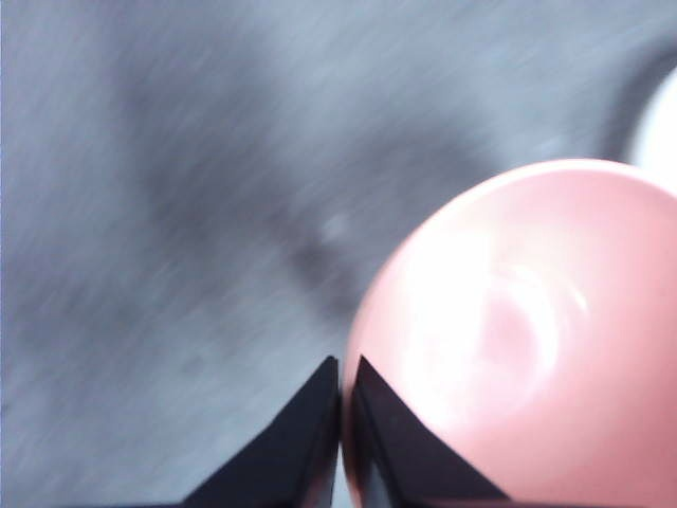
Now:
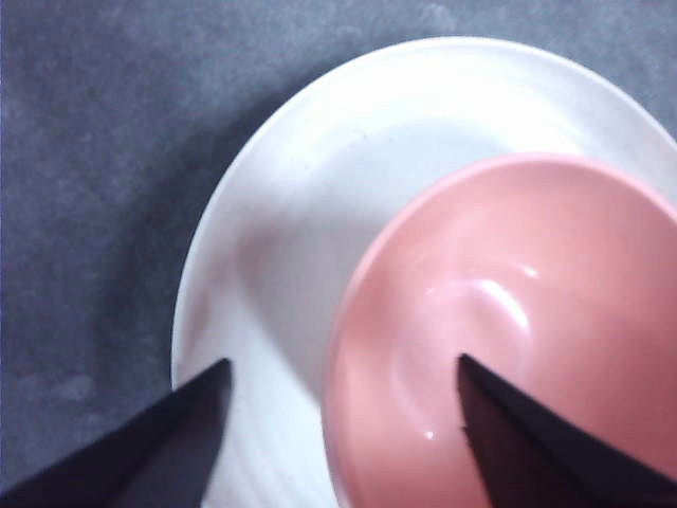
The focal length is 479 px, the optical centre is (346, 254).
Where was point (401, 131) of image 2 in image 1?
out of view
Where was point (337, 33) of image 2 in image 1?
out of view
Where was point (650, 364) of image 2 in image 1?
out of view
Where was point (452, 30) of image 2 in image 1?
out of view
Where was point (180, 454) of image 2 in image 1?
on the gripper
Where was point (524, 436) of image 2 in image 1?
on the gripper
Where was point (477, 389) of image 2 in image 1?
on the gripper
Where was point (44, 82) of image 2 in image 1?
out of view
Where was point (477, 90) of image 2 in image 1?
out of view
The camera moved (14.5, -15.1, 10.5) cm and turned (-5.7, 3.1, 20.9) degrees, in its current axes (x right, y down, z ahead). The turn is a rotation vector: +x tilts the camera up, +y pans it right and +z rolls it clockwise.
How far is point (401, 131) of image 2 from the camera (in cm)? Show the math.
Same point in image 1: out of view, so can't triangulate
Estimated depth ≈ 17.4 cm
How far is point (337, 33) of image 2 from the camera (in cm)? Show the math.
Same point in image 1: out of view, so can't triangulate
Estimated depth ≈ 18.4 cm
